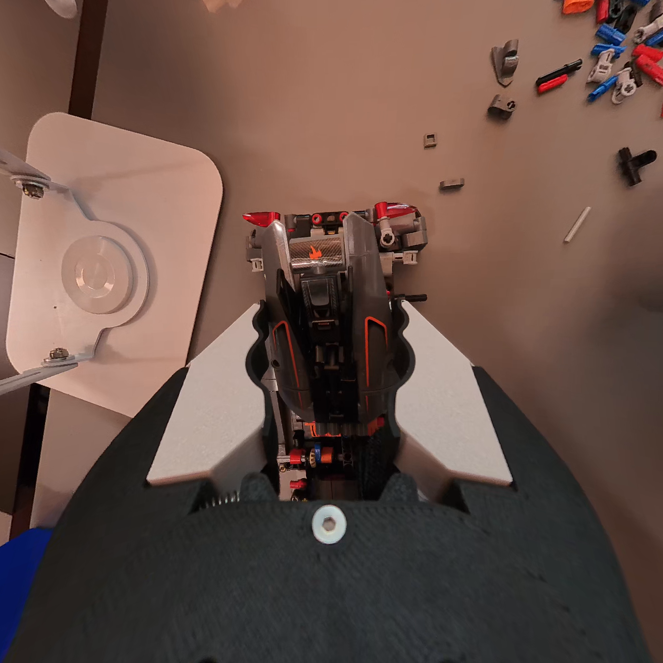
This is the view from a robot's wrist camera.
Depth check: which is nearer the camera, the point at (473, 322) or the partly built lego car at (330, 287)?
The partly built lego car at (330, 287)

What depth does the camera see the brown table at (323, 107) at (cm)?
19.7 cm

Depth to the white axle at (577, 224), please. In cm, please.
18.4 cm

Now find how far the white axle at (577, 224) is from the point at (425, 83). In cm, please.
13.8 cm

